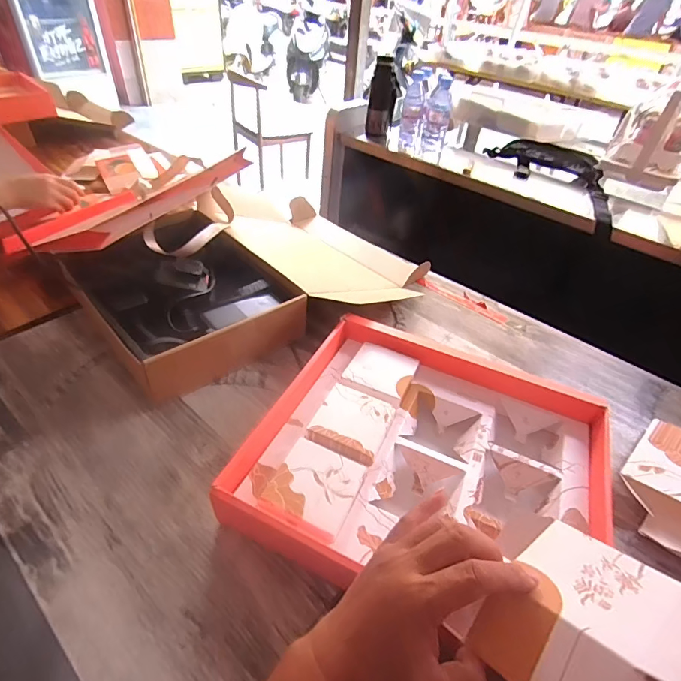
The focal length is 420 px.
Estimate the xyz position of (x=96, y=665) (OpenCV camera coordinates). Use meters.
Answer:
(-0.210, 0.280, 0.363)

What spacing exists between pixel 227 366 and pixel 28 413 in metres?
0.263

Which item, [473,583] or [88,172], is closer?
[473,583]

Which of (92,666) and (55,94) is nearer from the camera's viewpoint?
(92,666)

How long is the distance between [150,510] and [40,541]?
0.349 feet

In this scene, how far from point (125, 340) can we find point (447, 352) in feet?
1.466

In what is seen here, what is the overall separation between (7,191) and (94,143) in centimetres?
69.6

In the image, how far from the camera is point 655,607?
0.876ft

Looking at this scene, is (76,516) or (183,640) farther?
(76,516)

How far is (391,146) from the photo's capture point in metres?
1.302

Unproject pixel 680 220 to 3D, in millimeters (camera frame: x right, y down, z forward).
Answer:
(921, -325, 1160)

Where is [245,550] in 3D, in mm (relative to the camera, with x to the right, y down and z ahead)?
(-99, 219, 441)

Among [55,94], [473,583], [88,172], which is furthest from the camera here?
[55,94]

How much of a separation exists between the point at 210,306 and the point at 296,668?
1.694 ft

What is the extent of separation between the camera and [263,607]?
40.4 cm

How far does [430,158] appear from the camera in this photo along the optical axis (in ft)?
4.101

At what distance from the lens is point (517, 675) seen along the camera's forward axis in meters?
0.263

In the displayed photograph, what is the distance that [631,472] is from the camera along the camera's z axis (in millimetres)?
528

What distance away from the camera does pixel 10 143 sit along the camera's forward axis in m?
1.002

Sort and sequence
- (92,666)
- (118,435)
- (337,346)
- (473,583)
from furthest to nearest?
(337,346)
(118,435)
(92,666)
(473,583)

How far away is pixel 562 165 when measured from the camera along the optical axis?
3.893 ft

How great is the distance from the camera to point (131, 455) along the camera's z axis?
515mm

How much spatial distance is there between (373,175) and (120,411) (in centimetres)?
156.3
